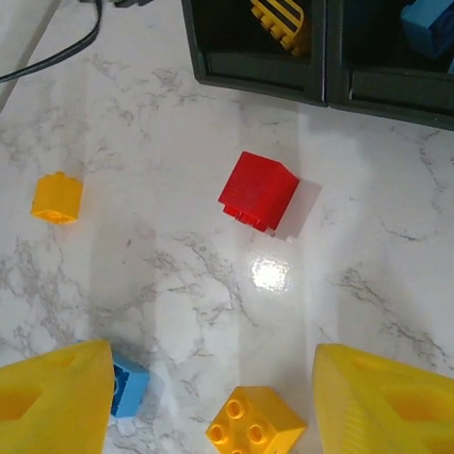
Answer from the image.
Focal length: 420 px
What direction should the gripper shift laterally to get closer to the small yellow lego @ <255, 422>?
=> right
is the red lego @ <259, 190> on the right or left of the robot hand in this shot?
=> right
With the small yellow lego @ <255, 422> as the fixed target, is the red lego @ <259, 190> moved down or up in the image?
=> down
